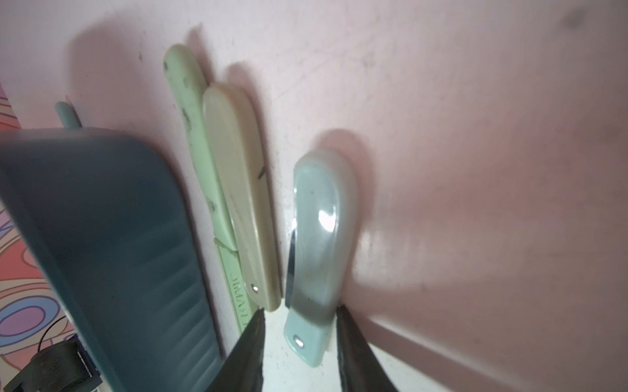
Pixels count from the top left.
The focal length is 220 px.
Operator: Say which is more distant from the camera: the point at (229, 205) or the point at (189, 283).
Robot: the point at (189, 283)
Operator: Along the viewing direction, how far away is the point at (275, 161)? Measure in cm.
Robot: about 8.6 centimeters
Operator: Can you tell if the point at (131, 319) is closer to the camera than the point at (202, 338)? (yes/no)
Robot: yes
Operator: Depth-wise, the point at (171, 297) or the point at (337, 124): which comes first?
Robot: the point at (337, 124)
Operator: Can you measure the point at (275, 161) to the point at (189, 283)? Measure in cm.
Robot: about 10.7 centimeters
